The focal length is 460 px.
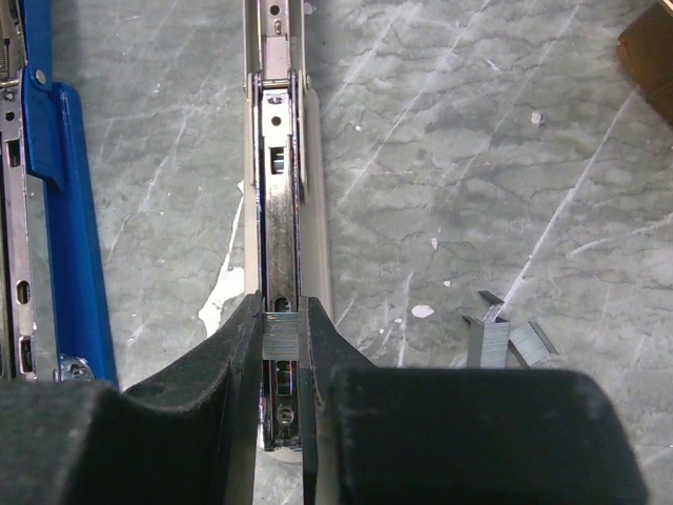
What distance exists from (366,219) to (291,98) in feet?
0.190

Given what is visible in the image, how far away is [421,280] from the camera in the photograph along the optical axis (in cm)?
19.2

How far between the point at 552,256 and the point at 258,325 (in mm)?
134

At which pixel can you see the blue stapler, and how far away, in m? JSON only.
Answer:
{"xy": [49, 210], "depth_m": 0.182}

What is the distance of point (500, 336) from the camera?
0.620 feet

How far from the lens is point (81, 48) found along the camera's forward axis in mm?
201

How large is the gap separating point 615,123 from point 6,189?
248mm

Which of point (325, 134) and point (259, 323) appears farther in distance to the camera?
point (325, 134)

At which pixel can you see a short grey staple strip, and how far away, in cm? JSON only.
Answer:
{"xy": [280, 335], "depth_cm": 15.4}

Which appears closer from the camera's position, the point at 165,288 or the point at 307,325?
the point at 307,325

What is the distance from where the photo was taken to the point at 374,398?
3.3cm

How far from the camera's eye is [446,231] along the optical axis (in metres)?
0.194

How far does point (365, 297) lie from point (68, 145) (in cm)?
14.3

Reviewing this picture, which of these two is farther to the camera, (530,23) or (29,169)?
(530,23)

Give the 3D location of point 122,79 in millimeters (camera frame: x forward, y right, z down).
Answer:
(200, -98, -79)

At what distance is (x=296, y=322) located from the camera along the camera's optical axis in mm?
154

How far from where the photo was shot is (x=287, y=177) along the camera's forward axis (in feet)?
0.549

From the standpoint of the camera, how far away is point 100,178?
0.196m

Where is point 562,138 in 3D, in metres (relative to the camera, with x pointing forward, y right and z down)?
(0.198, 0.094, -0.048)
